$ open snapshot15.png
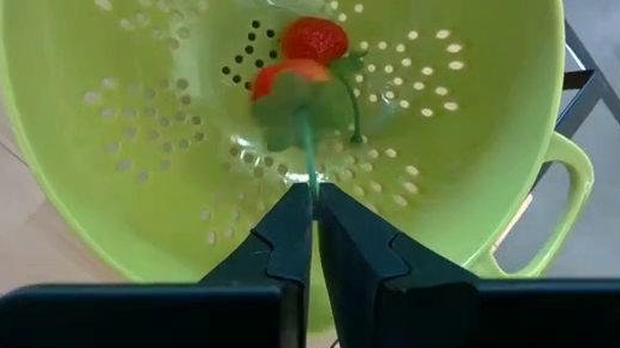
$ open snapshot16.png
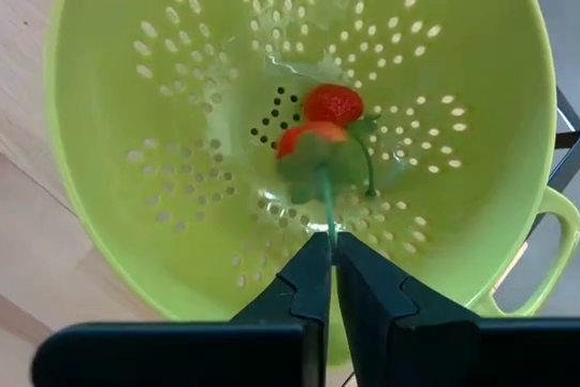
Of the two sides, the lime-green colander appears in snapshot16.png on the left.
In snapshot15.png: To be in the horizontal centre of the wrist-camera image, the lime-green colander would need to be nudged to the right.
